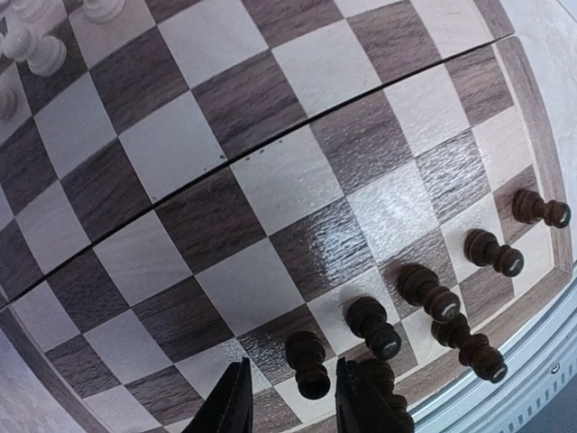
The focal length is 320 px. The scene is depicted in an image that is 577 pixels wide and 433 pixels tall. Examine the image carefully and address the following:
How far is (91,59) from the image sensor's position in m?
0.093

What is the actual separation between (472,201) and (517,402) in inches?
7.75

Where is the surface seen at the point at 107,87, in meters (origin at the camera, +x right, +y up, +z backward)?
(-0.065, 0.046, -0.096)

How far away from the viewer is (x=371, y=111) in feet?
0.351

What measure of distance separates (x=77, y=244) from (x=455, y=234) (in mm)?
151

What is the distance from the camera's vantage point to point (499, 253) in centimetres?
10.2

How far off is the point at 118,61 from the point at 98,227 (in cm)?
6.1

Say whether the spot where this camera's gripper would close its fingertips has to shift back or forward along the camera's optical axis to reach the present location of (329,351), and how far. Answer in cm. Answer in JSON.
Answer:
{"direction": "forward", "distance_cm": 2.9}

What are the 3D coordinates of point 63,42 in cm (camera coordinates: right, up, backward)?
(-8.9, 6.8, -9.0)

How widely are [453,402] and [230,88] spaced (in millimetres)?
224

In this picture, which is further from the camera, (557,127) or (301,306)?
(557,127)

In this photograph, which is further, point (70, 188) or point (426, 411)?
point (426, 411)

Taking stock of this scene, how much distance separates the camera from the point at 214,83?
10.0cm

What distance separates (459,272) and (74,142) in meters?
0.164

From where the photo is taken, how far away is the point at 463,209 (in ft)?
0.388

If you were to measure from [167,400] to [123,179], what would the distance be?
9.8 centimetres

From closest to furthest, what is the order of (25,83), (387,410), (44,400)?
(387,410) → (25,83) → (44,400)

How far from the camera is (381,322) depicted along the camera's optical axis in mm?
105

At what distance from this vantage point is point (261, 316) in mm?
117

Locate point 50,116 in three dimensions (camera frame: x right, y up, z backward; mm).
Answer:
(-92, 39, -94)

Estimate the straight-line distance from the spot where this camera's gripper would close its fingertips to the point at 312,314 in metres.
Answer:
0.029

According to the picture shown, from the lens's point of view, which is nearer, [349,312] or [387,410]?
[387,410]

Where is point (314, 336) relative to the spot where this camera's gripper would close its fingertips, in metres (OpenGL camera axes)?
(0.009, 0.003, -0.026)

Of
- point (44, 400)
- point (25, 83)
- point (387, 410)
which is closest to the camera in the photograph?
point (387, 410)

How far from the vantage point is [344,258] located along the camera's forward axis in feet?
0.381

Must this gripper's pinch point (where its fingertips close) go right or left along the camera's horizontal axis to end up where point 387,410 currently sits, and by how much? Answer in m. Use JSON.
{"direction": "right", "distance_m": 0.022}

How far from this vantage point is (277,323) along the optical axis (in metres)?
0.118
